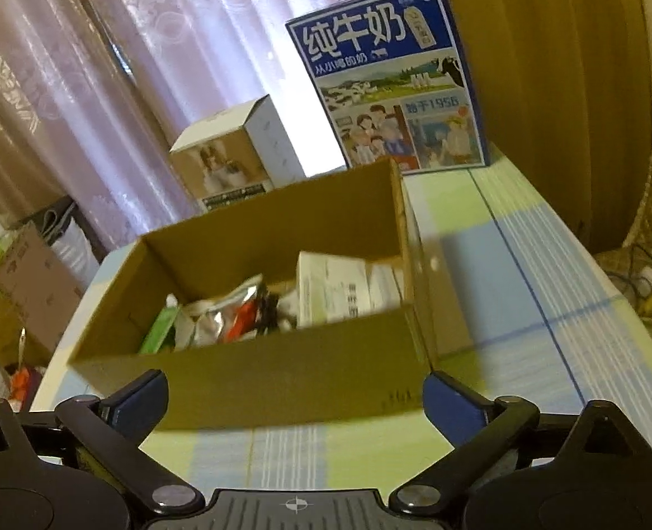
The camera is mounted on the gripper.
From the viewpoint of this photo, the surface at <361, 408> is 33.8 cm away.
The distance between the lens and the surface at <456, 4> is 56.9 cm.
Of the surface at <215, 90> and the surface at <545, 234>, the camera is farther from the surface at <215, 90>.
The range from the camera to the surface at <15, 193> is 153.8 cm.
